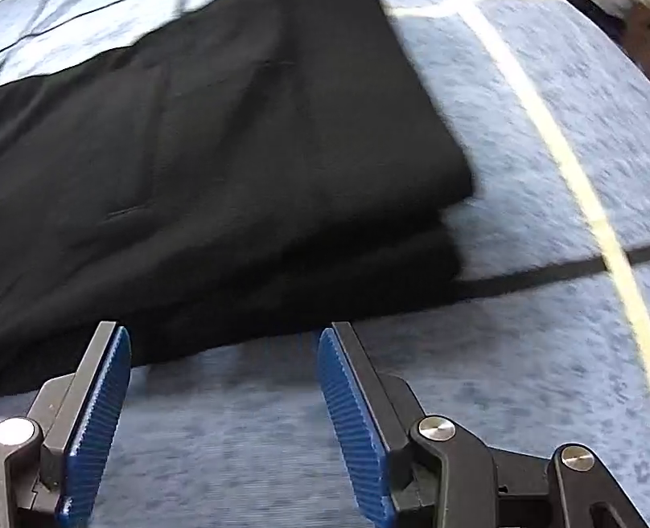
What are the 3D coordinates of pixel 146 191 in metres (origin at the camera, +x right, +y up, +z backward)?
(-0.061, 0.024, -0.160)

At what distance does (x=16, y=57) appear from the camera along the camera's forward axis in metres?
0.305

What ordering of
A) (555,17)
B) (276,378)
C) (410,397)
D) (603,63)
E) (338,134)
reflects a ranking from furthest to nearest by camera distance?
(555,17) → (603,63) → (338,134) → (276,378) → (410,397)

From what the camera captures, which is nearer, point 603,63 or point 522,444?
point 522,444

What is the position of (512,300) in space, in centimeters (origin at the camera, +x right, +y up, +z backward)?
(5.3, -1.1, -13.3)

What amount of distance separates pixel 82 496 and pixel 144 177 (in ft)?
0.401

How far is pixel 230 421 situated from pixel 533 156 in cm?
12.8

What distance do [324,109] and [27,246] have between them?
121mm

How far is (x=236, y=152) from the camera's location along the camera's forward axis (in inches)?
6.27

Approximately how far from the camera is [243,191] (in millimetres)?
149

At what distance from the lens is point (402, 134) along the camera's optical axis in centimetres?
14.8

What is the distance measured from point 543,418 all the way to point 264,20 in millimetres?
184

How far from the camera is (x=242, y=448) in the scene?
12.2 cm

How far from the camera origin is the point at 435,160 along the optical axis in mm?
138

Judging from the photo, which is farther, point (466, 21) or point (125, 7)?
point (125, 7)

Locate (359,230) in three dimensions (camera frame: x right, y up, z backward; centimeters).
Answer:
(1.0, 0.9, -13.4)

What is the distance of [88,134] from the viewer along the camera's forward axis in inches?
7.58

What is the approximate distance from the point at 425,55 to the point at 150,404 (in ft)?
0.567

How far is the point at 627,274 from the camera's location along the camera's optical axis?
0.128 meters

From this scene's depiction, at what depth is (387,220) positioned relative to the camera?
134 mm

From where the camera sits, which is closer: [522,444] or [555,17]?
[522,444]

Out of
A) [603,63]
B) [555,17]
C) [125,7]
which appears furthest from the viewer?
[125,7]

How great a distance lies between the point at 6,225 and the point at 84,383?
0.126 metres
